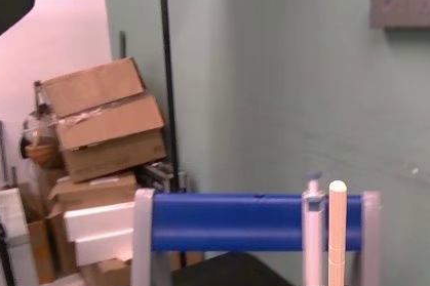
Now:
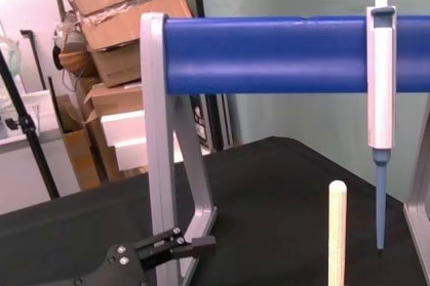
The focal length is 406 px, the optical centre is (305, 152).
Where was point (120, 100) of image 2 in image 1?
[86, 196]
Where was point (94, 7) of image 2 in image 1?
[71, 110]
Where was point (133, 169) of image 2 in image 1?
[92, 265]
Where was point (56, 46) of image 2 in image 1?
[25, 139]
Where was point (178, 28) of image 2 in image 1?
[163, 201]
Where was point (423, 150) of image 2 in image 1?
[353, 282]
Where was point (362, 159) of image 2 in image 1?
hidden
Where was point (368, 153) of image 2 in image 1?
hidden
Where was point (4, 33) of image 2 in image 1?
out of view
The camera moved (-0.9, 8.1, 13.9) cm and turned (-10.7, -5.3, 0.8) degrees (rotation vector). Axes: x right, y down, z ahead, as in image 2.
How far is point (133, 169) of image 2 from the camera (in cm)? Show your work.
In image 1: (92, 265)
Lens distortion: small
With the camera's turn undone = (92, 265) rotated by (10.7, 5.3, -0.8) degrees = (145, 186)
Parallax in y = 186 − 169 = 17 px
Pixels from centre = 186 − 152 = 34 px
Depth = (focal length × move down − pixels from centre × move ahead) / parallax = (406 × 8.1 − 34 × 13.9) / 17 = (3288.6 − 472.6) / 17 = 2816 / 17 = 165.6 cm
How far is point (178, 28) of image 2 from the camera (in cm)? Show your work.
In image 1: (163, 201)
Lens distortion: small
With the camera's turn undone = (163, 201) rotated by (10.7, 5.3, -0.8) degrees = (205, 126)
Parallax in y = 126 − 28 = 98 px
Pixels from centre = 126 − 152 = -26 px
Depth = (focal length × move down − pixels from centre × move ahead) / parallax = (406 × 8.1 − (-26) × 13.9) / 98 = (3288.6 − (-361.4)) / 98 = 3650 / 98 = 37.2 cm
